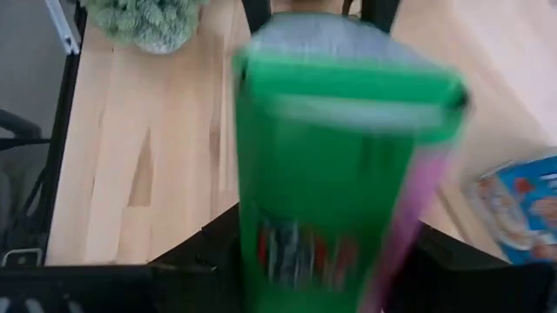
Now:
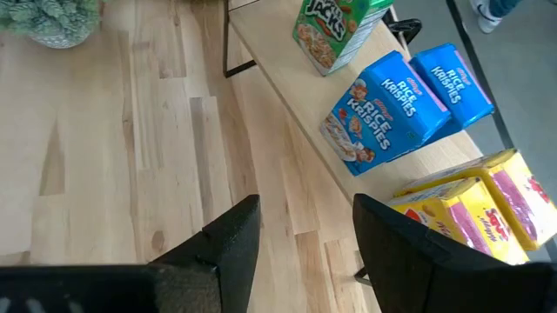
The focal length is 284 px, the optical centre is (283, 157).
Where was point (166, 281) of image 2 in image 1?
on the gripper
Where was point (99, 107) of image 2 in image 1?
[189, 117]
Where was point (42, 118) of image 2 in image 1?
[137, 125]
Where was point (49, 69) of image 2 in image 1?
[148, 74]
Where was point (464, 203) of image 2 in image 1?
out of view
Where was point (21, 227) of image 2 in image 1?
[110, 236]
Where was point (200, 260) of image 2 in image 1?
on the gripper
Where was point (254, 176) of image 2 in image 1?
hidden
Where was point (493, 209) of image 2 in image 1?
out of view
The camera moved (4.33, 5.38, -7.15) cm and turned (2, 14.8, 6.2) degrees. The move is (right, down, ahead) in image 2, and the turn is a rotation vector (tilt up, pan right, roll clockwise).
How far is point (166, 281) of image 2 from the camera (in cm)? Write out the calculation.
Same point in image 1: it moves with the camera, so can't triangulate
Depth: about 3.7 cm
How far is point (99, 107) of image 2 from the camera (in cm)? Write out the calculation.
Same point in image 1: (189, 117)
Lens distortion: small
Without the rotation = (189, 117) rotated by (-2, -14.8, -6.2) degrees = (95, 138)
Parallax in y = 138 - 107 = 31 px
Pixels from centre = 138 - 157 = -19 px
Depth = (focal length * move down - pixels from centre * move ahead) / parallax = (284 * 5.38 - (-19) * (-7.15)) / 31 = (1527.92 - 135.85) / 31 = 1392.07 / 31 = 44.9 cm
